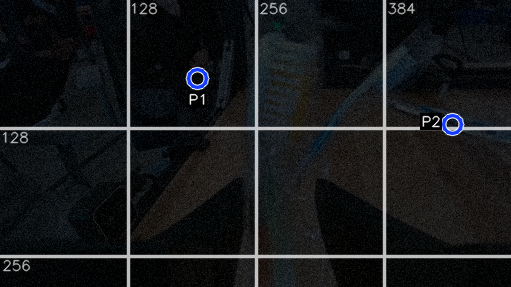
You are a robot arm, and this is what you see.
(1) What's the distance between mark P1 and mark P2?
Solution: approximately 51.6 cm
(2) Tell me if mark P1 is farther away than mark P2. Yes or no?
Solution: yes
